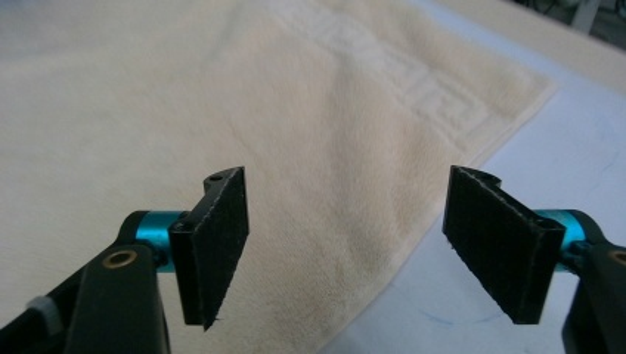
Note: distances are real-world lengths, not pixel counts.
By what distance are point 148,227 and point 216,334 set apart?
0.260 feet

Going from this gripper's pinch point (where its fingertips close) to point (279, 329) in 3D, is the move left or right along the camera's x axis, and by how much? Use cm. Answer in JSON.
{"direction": "left", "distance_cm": 2.2}

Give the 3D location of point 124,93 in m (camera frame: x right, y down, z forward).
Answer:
(-0.123, -0.054, 0.209)

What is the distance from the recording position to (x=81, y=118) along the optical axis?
7.74 inches

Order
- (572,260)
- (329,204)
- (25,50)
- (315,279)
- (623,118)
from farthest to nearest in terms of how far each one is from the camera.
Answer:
(25,50), (623,118), (329,204), (315,279), (572,260)

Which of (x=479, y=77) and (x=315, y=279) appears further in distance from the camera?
(x=479, y=77)

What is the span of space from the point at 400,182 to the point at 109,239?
0.486 ft

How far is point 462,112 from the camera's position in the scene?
0.653 feet

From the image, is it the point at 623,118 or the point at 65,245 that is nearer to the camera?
the point at 65,245

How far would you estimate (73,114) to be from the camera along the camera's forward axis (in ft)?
0.652

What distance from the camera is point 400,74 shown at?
0.219 m

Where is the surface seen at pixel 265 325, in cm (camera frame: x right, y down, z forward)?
(-2.0, 6.2, 13.3)

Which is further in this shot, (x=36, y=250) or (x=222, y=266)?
(x=36, y=250)

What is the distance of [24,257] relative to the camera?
0.149 m

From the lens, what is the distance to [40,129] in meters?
0.192

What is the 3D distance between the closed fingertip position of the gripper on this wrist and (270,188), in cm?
6.4

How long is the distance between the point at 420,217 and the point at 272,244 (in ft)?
0.242

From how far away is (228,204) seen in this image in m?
0.087

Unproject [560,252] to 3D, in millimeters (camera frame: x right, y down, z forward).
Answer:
(55, 17, 71)

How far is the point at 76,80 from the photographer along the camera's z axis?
0.709 ft

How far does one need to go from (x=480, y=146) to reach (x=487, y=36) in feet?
0.377

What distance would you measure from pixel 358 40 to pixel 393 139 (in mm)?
97

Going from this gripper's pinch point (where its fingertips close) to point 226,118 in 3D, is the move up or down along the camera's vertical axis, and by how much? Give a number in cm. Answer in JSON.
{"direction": "up", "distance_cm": 4.2}

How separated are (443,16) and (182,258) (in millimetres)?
276

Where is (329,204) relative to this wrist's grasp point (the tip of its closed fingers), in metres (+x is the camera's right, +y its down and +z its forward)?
(0.000, 0.008, 0.051)

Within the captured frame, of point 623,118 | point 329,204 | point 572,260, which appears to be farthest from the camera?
point 623,118

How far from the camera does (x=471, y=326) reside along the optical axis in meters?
0.132
